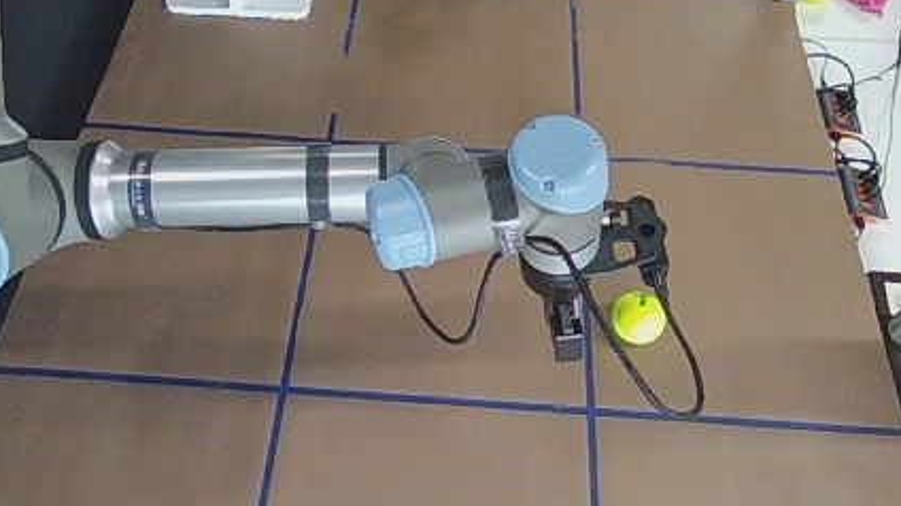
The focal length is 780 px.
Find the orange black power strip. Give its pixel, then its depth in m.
(861, 181), 1.286 m
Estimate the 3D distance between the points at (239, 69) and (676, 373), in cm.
84.4
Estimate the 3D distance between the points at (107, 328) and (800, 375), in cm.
92.9
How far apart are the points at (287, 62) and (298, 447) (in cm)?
65.3
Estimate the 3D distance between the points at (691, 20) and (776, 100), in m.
0.216
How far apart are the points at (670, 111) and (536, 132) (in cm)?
75.6
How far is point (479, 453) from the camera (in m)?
0.977
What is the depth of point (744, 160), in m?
1.232
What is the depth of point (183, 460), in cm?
97.5
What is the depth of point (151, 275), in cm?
111.8
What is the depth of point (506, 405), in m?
1.005
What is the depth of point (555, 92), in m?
1.308
